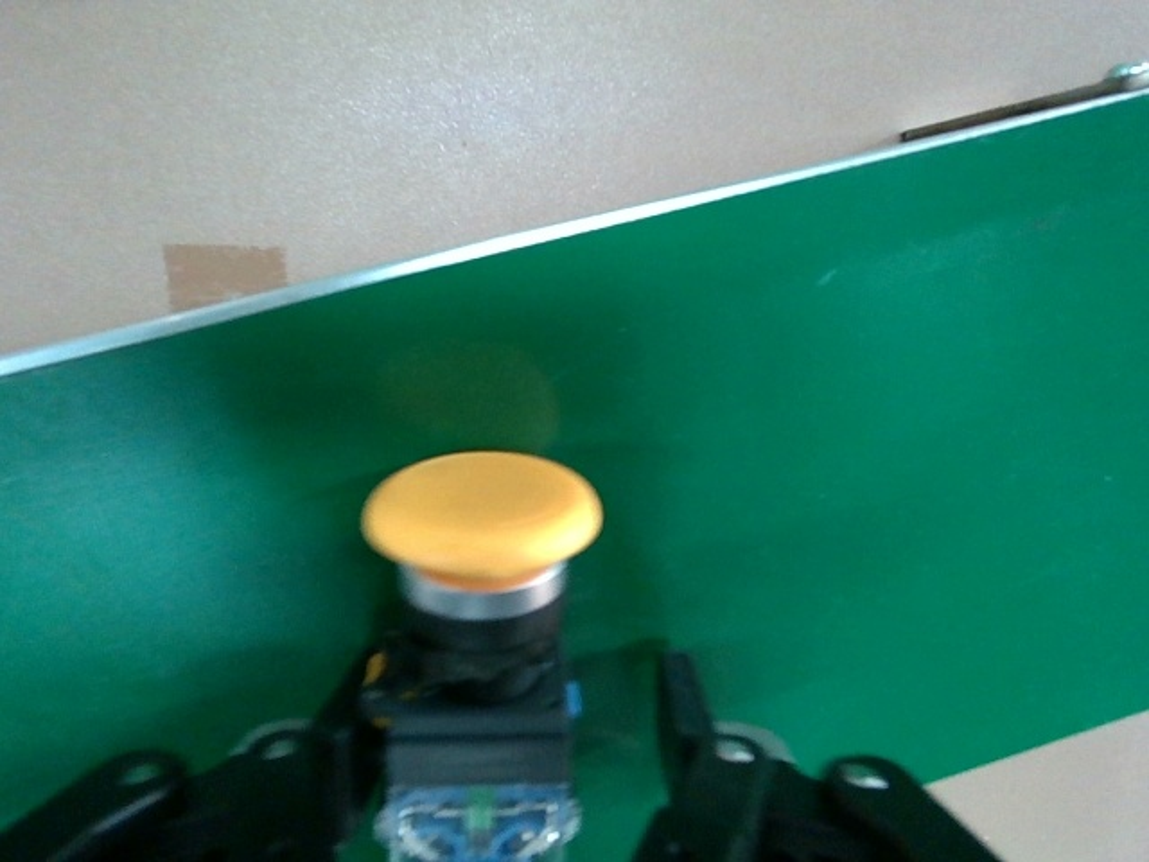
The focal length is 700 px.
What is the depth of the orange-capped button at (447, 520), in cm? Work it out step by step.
Physical size ≈ 3.9 cm
Opposite edges: (363, 520), (600, 520)
Apparent size = 600 − 363 = 237 px
Depth = focal length × physical size / apparent size = 700 × 3.9 / 237 = 11.5 cm
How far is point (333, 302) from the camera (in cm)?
11.9
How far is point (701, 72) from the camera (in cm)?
18.2
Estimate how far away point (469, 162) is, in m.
0.180
